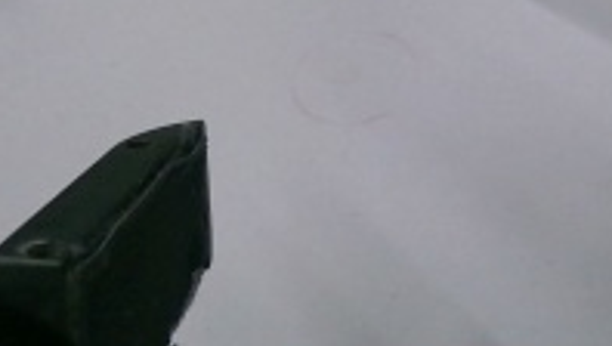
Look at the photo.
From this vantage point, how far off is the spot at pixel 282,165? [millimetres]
188 mm.
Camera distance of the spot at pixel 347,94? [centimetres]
19.9 cm.
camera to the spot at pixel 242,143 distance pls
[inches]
7.7 in.
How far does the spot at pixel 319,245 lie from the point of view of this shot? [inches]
6.7 in.
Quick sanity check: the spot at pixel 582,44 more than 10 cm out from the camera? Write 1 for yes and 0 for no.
1
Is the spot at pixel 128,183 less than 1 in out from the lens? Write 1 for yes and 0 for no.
0
